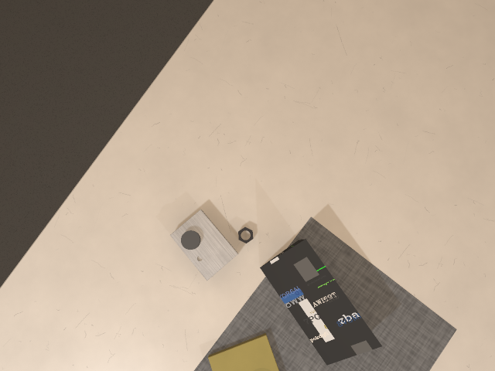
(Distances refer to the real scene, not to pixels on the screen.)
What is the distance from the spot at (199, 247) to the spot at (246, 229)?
Approximately 6.5 cm

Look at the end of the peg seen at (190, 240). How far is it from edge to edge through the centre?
Approximately 2.5 cm

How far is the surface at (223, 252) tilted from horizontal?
Approximately 0 deg

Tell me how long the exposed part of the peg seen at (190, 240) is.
Approximately 0.7 cm

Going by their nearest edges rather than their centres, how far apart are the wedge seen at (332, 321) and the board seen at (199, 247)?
Approximately 3.4 cm

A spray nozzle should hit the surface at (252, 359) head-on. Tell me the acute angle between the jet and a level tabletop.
Approximately 90 deg

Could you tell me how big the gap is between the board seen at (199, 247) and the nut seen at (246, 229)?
Approximately 1.2 cm

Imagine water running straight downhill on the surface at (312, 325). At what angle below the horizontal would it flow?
Approximately 40 deg

